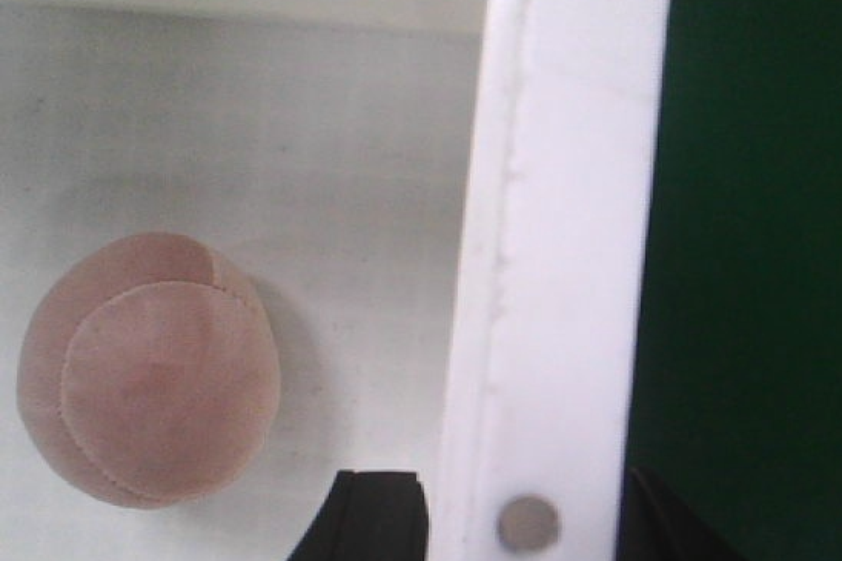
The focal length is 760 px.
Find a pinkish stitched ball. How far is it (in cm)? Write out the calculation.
Pixel: (148, 380)
Endpoints: (108, 244), (182, 498)
Span in the image = sqrt((182 - 108)^2 + (498 - 244)^2) = 265 px
Real span: about 8.1 cm
Distance from the camera = focal length * real span / span in the image = 760 * 8.1 / 265 = 23.2 cm
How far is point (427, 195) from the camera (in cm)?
27.9
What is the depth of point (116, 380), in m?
0.22
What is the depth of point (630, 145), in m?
0.08
